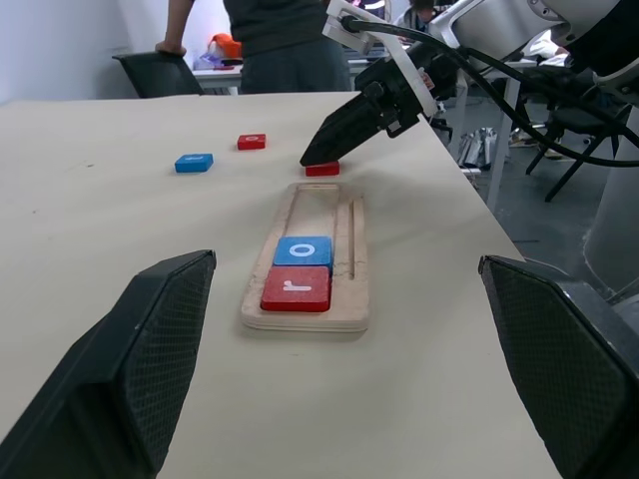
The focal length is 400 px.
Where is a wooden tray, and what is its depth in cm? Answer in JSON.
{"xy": [316, 209], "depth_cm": 27.1}
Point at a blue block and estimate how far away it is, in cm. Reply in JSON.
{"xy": [198, 162], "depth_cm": 35.8}
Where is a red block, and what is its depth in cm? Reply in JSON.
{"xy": [294, 288], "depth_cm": 18.3}
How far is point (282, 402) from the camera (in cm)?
14.2
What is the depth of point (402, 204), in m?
0.279
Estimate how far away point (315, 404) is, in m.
0.141
